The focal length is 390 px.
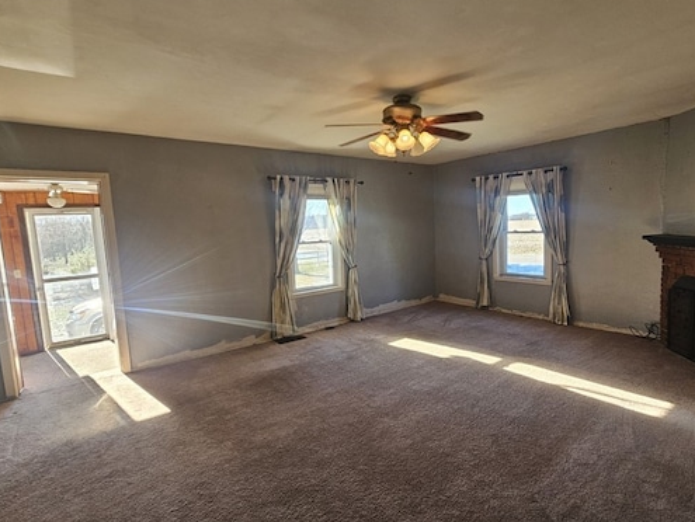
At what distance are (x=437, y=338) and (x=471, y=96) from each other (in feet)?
9.41

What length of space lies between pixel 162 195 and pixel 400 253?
3.72 meters

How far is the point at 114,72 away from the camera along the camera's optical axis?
2.61 m

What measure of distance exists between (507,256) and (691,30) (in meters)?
3.99

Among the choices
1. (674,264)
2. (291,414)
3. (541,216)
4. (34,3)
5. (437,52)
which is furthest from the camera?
(541,216)

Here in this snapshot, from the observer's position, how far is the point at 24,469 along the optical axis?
2583mm

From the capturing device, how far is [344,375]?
3832 millimetres

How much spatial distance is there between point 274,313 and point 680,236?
4.60m

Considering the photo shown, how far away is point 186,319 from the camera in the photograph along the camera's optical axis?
15.0 feet

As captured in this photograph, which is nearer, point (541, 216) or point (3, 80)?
point (3, 80)

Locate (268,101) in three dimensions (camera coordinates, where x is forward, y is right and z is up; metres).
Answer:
(3.23, -0.63, 1.28)

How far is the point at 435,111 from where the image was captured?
355 cm

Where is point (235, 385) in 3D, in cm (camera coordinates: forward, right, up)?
(374, -106, -119)

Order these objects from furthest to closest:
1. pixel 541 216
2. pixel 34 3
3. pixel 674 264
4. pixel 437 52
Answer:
pixel 541 216 > pixel 674 264 > pixel 437 52 > pixel 34 3

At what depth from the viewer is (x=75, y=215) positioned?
5984 mm

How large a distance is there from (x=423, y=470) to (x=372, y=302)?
4.04 m

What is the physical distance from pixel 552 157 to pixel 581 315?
2137 mm

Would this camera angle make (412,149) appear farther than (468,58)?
Yes

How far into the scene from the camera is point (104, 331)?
604 centimetres

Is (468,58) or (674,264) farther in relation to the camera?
(674,264)

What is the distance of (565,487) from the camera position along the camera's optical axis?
2.07m

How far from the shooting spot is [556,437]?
2546 millimetres

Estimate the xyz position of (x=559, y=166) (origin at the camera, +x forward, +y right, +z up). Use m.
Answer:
(5.06, 2.80, 1.24)
